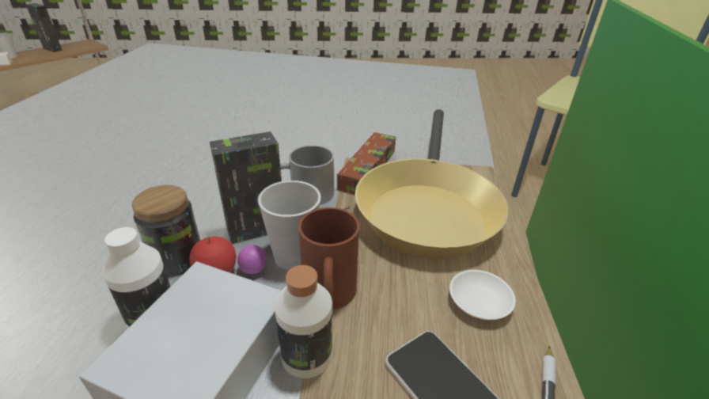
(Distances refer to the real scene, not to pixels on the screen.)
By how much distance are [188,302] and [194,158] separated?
1.449ft

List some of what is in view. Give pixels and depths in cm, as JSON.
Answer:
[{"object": "mug", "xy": [331, 255], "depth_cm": 46.7}, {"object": "pan", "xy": [430, 203], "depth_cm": 70.8}, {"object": "box", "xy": [245, 180], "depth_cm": 56.7}, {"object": "bottle", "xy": [304, 324], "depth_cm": 39.4}]

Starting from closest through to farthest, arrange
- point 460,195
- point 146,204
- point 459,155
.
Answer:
1. point 146,204
2. point 460,195
3. point 459,155

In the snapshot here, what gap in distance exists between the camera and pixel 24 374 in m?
0.441

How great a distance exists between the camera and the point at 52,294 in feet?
1.739

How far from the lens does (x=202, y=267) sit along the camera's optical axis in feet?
1.611

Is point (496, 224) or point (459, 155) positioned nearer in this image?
point (496, 224)

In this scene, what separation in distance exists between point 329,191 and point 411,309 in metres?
0.263

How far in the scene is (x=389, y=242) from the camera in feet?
1.991

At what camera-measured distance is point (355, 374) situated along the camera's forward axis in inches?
17.76

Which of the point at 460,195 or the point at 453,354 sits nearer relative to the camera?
the point at 453,354

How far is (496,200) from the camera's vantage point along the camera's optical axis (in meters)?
0.667

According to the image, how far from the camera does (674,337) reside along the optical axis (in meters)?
0.717

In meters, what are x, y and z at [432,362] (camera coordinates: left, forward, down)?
(-0.087, 0.456, 0.181)

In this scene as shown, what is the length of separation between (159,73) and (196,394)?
3.622ft

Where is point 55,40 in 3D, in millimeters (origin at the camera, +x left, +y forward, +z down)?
(1273, 1745, -676)

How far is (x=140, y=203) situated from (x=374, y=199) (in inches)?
14.17

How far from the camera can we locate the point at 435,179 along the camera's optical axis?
749 millimetres
